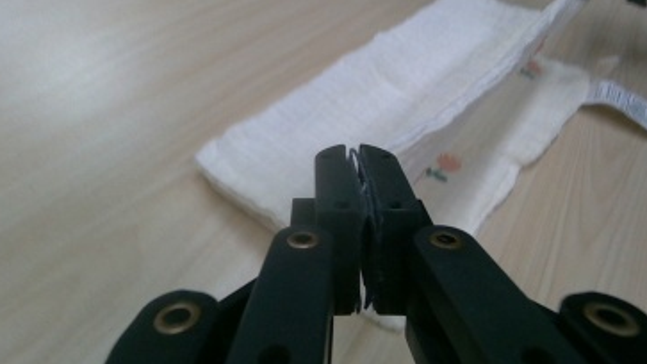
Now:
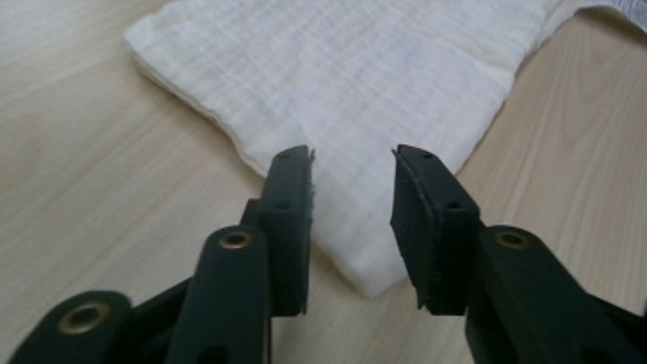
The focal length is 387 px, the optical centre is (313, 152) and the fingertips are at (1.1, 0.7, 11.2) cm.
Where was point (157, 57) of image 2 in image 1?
[221, 170]
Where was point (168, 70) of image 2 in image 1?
[229, 179]
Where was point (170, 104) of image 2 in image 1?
[238, 217]
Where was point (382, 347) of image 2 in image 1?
out of view
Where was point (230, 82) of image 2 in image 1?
[282, 185]
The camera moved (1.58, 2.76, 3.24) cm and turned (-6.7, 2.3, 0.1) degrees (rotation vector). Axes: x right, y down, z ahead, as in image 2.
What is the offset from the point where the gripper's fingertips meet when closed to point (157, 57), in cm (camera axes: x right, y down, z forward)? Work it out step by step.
Same point in image 1: (221, 170)
Lens distortion: small
Without the rotation = (221, 170) rotated by (6.7, -2.3, -0.1) degrees = (204, 125)
Disparity in y = 125 - 57 = 68 px
Pixels from centre = 125 - 152 = -27 px
Depth = (focal length · move down - pixels from centre · move ahead) / disparity = (387 · 2.76 - (-27) · 3.24) / 68 = (1068.12 - (-87.48)) / 68 = 1155.6 / 68 = 17.0 cm
Right of the camera = (x - centre x) · depth / focal length = (157 - 313) · 17.0 / 387 = -6.9 cm
Down from the camera = (y - centre y) · depth / focal length = (57 - 152) · 17.0 / 387 = -4.2 cm
From the fingertips = (right, down, depth) - fingertips = (-6.9, -4.2, 17.0) - (1.1, 0.7, 11.2) = (-8.0, -4.9, 5.8) cm
Between the fingers? no
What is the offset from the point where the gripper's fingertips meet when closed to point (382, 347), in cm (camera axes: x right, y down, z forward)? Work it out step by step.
Same point in image 1: out of view, so can't triangulate
Depth ≈ 12.0 cm
Right of the camera = (x - centre x) · depth / focal length = (382 - 313) · 12.0 / 387 = 2.1 cm
Down from the camera = (y - centre y) · depth / focal length = (347 - 152) · 12.0 / 387 = 6.0 cm
From the fingertips = (right, down, depth) - fingertips = (2.1, 6.0, 12.0) - (1.1, 0.7, 11.2) = (1.0, 5.3, 0.8) cm
Between the fingers? no
